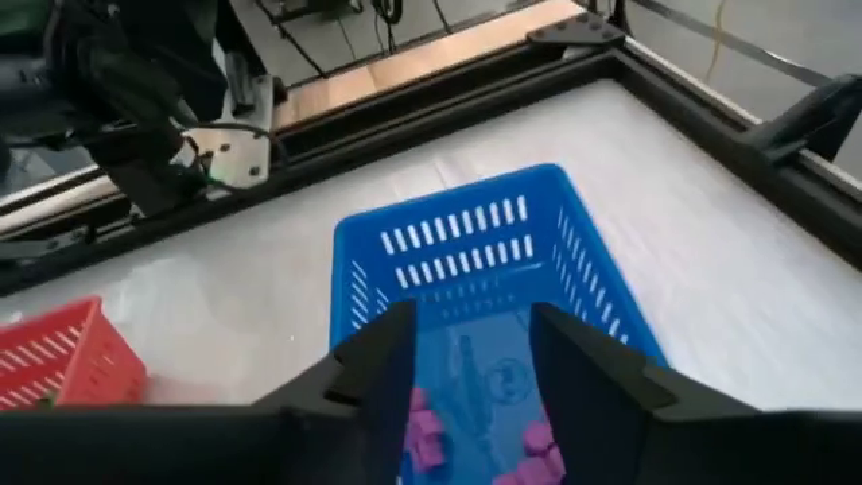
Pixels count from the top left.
Work out how far the gripper fingertips are from the blue basket located at (458, 221). (in centimeters) Format: JSON
Answer:
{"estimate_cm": 12.1}
